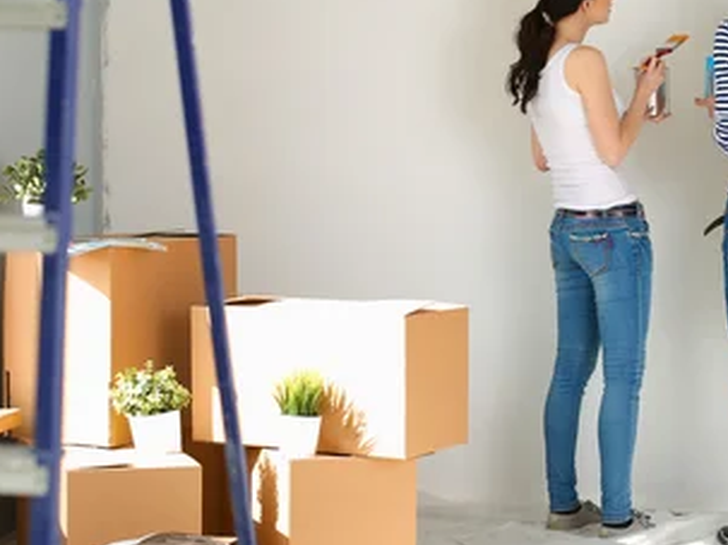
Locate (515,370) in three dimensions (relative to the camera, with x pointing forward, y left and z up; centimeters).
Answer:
(447, -42, -27)

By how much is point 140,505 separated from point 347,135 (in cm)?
151

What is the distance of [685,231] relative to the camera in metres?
4.42

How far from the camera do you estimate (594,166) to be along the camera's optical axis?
13.0 feet

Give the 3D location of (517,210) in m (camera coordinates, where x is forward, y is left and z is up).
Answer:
(4.46, -0.43, 0.17)

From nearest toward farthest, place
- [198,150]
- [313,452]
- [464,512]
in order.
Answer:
[198,150] < [313,452] < [464,512]

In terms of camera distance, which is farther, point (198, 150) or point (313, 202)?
point (313, 202)

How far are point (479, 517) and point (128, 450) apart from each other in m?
1.12

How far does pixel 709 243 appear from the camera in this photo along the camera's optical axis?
14.5ft

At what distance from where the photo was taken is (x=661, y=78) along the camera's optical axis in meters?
3.98

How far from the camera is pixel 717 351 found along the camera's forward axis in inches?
173

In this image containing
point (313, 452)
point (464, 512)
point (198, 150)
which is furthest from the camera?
point (464, 512)

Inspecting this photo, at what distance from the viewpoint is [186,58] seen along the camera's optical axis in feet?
6.23

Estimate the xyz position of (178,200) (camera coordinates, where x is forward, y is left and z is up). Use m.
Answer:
(4.52, 0.52, 0.20)

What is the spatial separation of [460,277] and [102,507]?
59.0 inches

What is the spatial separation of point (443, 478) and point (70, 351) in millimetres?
1314

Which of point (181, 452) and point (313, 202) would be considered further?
point (313, 202)

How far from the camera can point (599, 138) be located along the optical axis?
394cm

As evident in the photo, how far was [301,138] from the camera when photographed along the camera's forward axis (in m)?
4.50

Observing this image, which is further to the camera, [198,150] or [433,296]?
[433,296]

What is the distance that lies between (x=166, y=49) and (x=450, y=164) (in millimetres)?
858

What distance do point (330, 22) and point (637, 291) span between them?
3.88ft

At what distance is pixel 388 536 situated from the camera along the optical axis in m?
3.45
